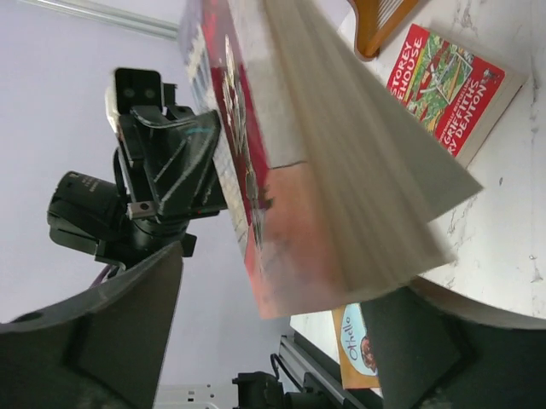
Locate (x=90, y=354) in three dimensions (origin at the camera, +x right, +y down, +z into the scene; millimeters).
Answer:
(-40, 33, 74)

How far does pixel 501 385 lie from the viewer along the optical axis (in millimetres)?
58

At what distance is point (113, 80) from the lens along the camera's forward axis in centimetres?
28.7

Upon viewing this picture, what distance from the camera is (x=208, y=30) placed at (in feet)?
0.596

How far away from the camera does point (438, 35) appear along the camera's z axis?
36.9cm

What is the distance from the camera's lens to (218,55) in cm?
17.3

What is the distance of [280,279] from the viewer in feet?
0.466

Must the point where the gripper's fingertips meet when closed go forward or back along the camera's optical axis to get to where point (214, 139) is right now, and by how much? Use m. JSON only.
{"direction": "forward", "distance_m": 0.044}

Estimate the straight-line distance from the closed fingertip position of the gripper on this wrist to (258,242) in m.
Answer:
0.016

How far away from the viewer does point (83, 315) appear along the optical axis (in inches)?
2.94

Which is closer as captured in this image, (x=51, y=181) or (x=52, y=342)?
(x=52, y=342)

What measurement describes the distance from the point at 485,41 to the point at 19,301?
92.2 cm

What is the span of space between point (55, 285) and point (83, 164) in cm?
27.7

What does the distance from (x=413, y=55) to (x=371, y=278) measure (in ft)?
1.332

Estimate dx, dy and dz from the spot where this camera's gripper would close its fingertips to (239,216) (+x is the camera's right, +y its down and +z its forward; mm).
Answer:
(-16, -15, 34)

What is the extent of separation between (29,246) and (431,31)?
0.857 metres

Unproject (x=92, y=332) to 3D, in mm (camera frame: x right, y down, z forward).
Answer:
(-40, 29, 75)

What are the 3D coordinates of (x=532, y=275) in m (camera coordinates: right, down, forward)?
(0.193, 0.052, 0.243)

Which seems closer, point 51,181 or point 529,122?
point 529,122

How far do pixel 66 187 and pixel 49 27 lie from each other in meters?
0.729

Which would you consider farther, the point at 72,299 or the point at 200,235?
the point at 200,235

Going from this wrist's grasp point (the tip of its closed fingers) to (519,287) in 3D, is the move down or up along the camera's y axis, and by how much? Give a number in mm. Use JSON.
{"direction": "down", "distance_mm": 42}

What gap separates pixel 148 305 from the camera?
10.8 cm

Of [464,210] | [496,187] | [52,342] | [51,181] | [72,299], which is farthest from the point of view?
[51,181]

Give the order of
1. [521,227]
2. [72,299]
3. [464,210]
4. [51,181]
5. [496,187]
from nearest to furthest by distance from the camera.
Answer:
[72,299]
[521,227]
[496,187]
[464,210]
[51,181]

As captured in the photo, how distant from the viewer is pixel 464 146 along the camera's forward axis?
1.008 ft

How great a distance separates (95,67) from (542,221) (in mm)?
915
